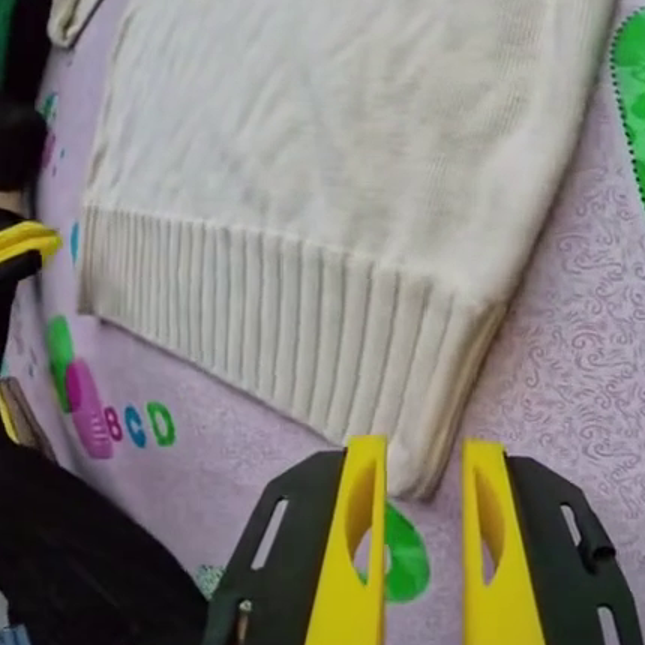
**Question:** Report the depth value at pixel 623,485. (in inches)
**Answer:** 4.4 inches.

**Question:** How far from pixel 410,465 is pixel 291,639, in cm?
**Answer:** Close to 10.9 centimeters.

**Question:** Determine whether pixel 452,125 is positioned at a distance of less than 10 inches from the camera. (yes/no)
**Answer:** Yes

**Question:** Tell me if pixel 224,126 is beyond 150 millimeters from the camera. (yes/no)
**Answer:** Yes

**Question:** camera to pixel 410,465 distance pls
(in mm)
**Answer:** Around 157 millimeters.

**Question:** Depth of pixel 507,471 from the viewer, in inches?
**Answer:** The camera is 3.5 inches from pixel 507,471.

